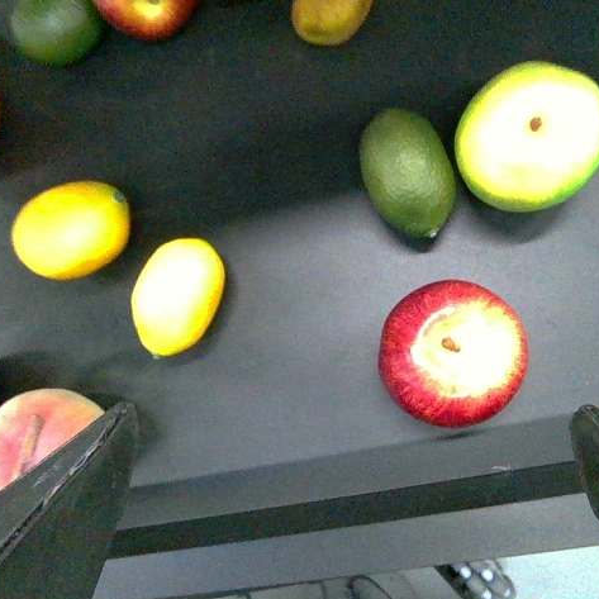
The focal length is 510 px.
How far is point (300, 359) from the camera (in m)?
0.350
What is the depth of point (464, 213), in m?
0.339
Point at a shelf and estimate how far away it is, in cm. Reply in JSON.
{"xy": [284, 380], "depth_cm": 34.9}
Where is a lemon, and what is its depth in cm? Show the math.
Position in the image: (176, 294)
Edges: (149, 350), (204, 241)
Apparent span = sqrt((204 - 149)^2 + (350 - 241)^2) = 122 px
Physical span ≈ 8.3 cm
Depth = focal length * physical span / apparent span = 510 * 8.3 / 122 = 34.7 cm
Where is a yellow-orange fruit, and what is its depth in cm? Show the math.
Position in the image: (70, 228)
Edges: (18, 257), (127, 203)
Apparent span = sqrt((127 - 18)^2 + (257 - 203)^2) = 122 px
Physical span ≈ 8.5 cm
Depth = focal length * physical span / apparent span = 510 * 8.5 / 122 = 35.5 cm
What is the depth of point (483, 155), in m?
0.292
